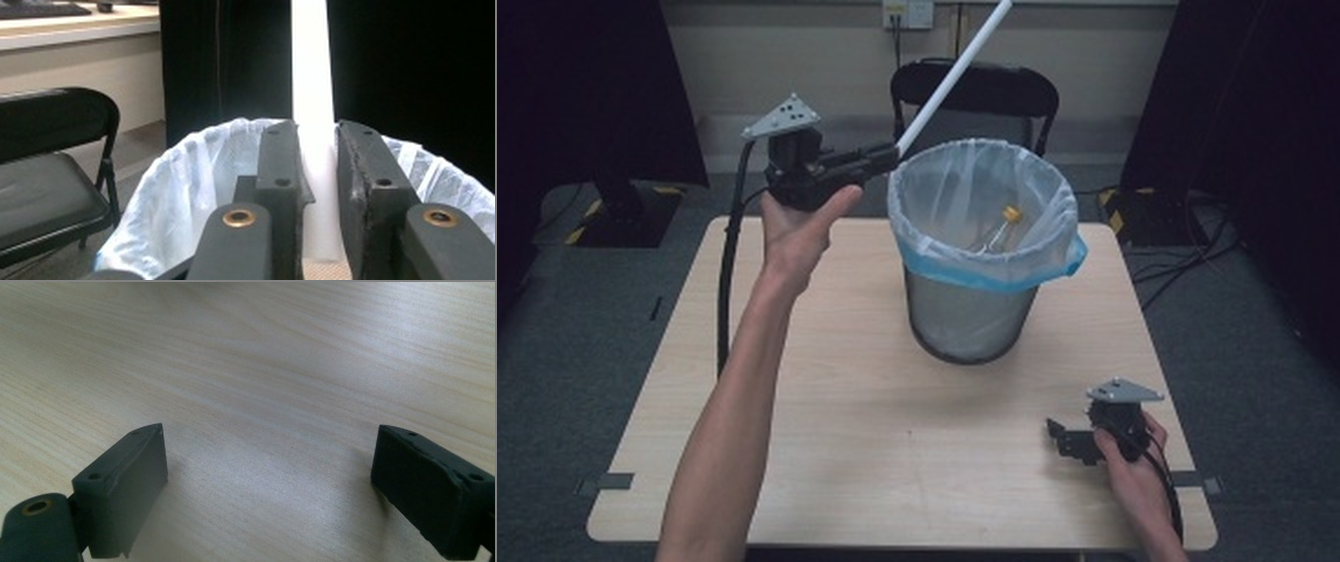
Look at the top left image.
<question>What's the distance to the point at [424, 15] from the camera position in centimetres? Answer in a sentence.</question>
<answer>The point at [424, 15] has a depth from the camera of 111.0 centimetres.</answer>
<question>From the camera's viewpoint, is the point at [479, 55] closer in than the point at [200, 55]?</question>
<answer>yes</answer>
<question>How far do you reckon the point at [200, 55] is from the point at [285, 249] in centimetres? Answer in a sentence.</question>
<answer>Measured point to point, the point at [200, 55] and the point at [285, 249] are 149.6 centimetres apart.</answer>
